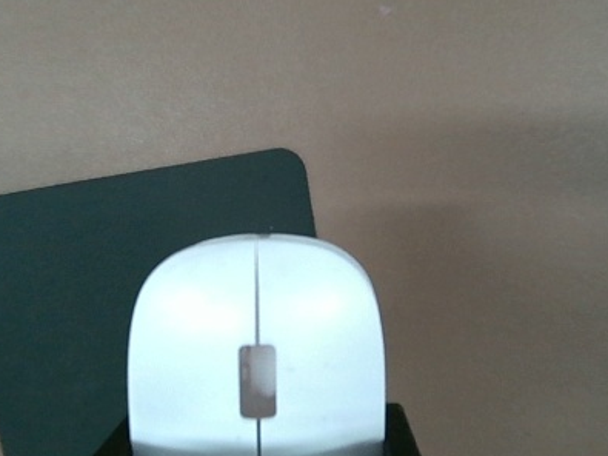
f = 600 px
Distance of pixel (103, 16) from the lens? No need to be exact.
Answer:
25 centimetres
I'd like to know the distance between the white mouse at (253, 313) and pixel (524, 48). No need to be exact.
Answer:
17 centimetres
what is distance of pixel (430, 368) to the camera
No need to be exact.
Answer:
26 centimetres
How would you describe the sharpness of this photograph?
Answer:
Slightly soft and grainy
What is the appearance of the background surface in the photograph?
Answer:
A plain, smooth brown surface
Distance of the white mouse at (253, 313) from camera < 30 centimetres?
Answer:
yep
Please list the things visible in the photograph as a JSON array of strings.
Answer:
["white computer mouse", "dark mouse pad", "brown surface"]
